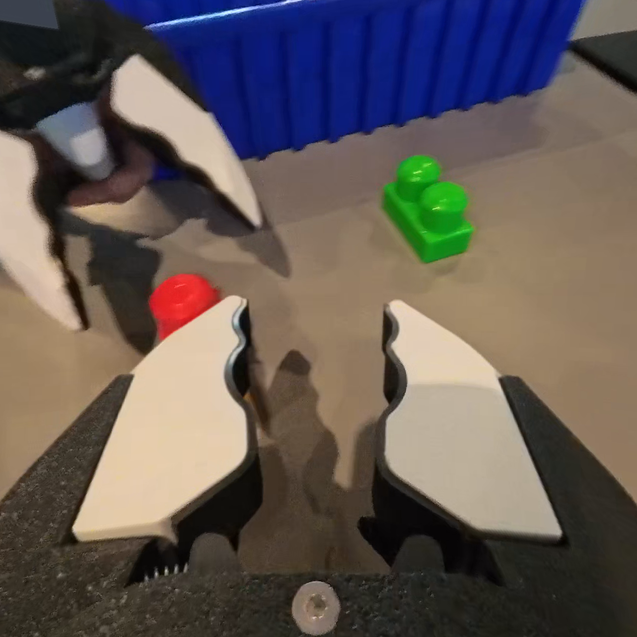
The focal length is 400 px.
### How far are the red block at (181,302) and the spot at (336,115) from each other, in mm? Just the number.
238

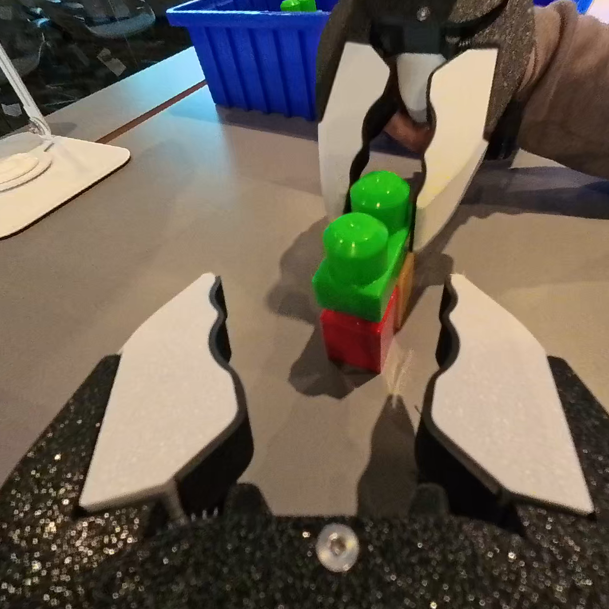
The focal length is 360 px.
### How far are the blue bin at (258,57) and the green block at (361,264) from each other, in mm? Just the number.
364

